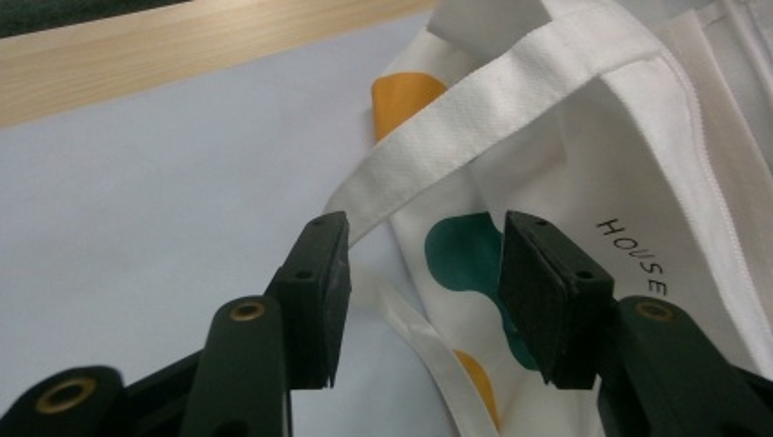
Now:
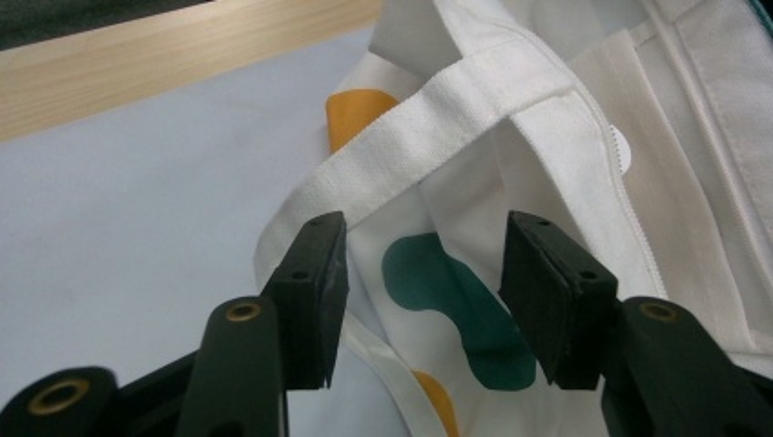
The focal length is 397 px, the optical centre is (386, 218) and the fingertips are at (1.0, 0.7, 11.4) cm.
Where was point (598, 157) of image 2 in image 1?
[684, 120]
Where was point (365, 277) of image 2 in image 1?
[407, 256]
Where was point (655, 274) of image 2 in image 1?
[732, 241]
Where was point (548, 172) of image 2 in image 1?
[640, 129]
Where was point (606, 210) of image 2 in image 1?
[692, 170]
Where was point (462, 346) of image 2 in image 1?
[502, 328]
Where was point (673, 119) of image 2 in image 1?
[741, 98]
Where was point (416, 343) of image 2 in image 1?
[457, 322]
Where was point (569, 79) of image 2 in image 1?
[655, 44]
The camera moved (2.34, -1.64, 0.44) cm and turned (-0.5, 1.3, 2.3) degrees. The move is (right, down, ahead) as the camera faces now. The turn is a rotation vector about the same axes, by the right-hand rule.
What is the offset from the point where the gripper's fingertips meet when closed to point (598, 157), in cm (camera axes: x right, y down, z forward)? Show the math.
In image 1: (684, 120)
Lens distortion: small
Without the rotation = (684, 120) rotated by (0.5, -1.3, -2.3) degrees = (667, 106)
Shift in x = 667 - 598 = 69 px
Pixels from centre = 667 - 386 = 281 px
Depth = (focal length * move right - pixels from centre * move ahead) / shift = (397 * 2.34 - 281 * 0.44) / 69 = (928.98 - 123.64) / 69 = 805.34 / 69 = 11.7 cm
Right of the camera = (x - centre x) * depth / focal length = (598 - 386) * 11.7 / 397 = 6.2 cm
Down from the camera = (y - centre y) * depth / focal length = (157 - 218) * 11.7 / 397 = -1.8 cm
Offset = (right, down, depth) - fingertips = (6.2, -1.8, 11.7) - (1.0, 0.7, 11.4) = (5.2, -2.5, 0.3) cm
Would the fingertips close on that exact spot? no
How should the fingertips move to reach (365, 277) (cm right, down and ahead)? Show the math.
In image 1: (407, 256)
Lens distortion: small
Without the rotation = (407, 256) rotated by (0.5, -1.3, -2.3) degrees = (399, 252)
Shift in x = 399 - 365 = 34 px
Pixels from centre = 399 - 386 = 13 px
Depth = (focal length * move right - pixels from centre * move ahead) / shift = (397 * 2.34 - 13 * 0.44) / 34 = (928.98 - 5.72) / 34 = 923.26 / 34 = 27.2 cm
Right of the camera = (x - centre x) * depth / focal length = (365 - 386) * 27.2 / 397 = -1.4 cm
Down from the camera = (y - centre y) * depth / focal length = (277 - 218) * 27.2 / 397 = 4.0 cm
Offset = (right, down, depth) - fingertips = (-1.4, 4.0, 27.2) - (1.0, 0.7, 11.4) = (-2.4, 3.3, 15.8) cm
Would the fingertips close on that exact spot? no
